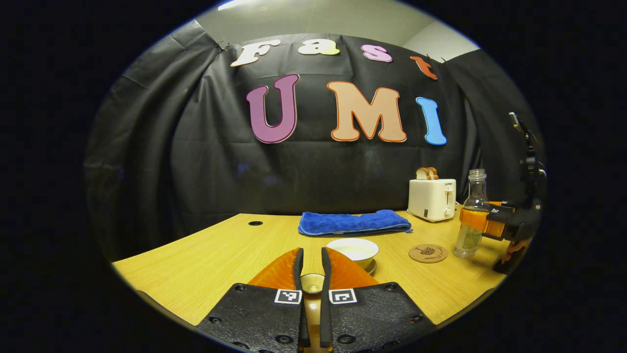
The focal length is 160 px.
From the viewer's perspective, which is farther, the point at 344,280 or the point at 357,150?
the point at 357,150

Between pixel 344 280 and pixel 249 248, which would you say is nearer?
pixel 344 280

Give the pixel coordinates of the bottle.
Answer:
(468, 240)

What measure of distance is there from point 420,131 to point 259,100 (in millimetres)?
745

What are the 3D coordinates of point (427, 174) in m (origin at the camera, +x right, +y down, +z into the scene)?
(0.401, -0.023, 0.450)

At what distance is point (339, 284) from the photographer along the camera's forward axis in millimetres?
77

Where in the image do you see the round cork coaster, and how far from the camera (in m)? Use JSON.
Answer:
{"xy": [428, 253], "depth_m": 0.219}

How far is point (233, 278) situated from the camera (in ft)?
0.603

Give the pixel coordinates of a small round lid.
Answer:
[312, 284]

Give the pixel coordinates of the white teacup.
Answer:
(353, 249)

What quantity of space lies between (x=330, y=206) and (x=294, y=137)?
13.81 inches

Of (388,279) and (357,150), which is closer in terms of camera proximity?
(388,279)

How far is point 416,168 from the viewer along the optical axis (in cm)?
59.6

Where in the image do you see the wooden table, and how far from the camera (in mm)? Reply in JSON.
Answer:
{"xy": [205, 260], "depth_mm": 219}

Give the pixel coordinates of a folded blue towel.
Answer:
(354, 221)

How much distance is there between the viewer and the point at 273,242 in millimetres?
360

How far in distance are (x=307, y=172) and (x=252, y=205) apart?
298 mm

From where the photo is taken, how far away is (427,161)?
1.919 feet

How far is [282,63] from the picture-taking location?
23.10 inches

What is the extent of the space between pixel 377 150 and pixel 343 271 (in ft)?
1.962

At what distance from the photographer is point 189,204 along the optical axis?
506 mm

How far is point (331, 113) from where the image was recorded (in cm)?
59.1

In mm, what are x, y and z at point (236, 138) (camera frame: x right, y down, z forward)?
(-345, -207, 617)
